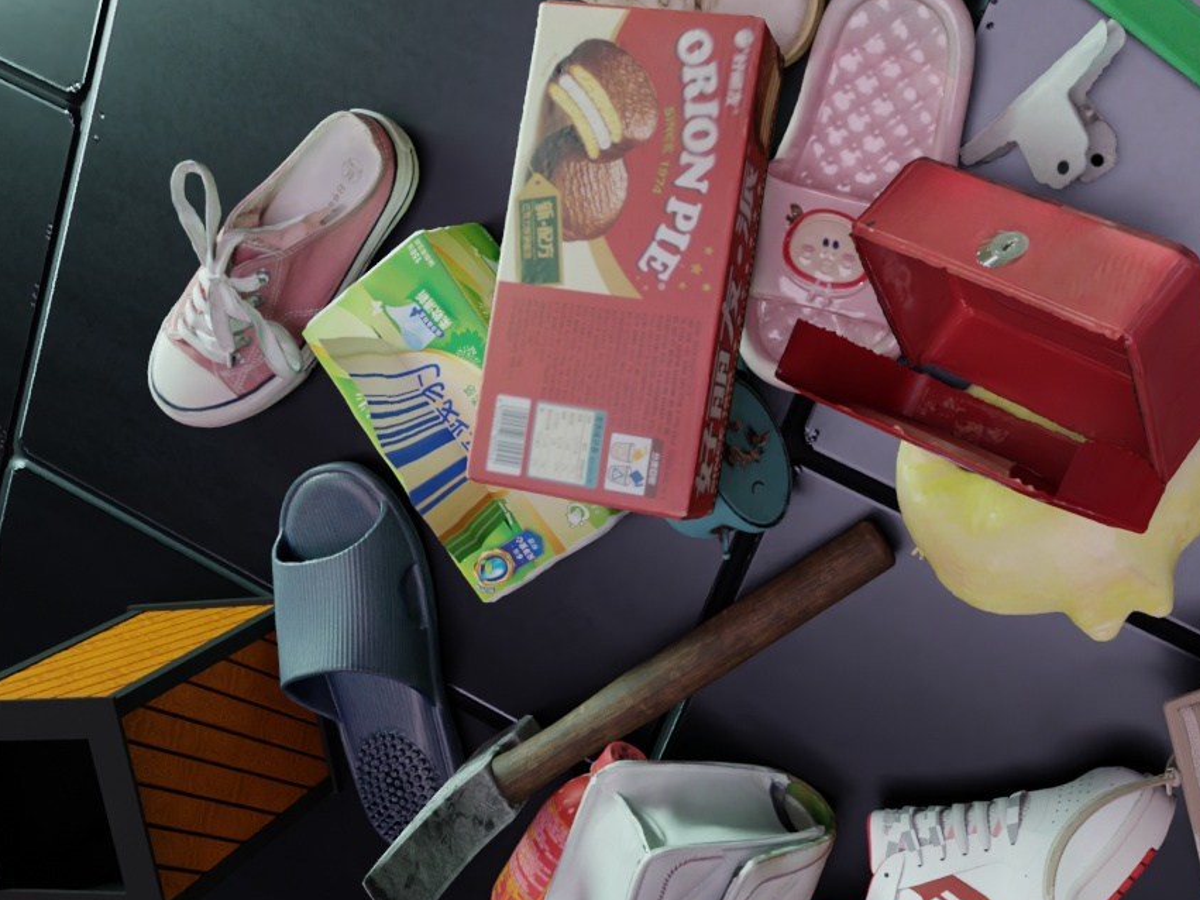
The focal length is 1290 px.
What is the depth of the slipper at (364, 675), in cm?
80.7
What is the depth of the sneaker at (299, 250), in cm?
76.3
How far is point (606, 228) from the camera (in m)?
0.598
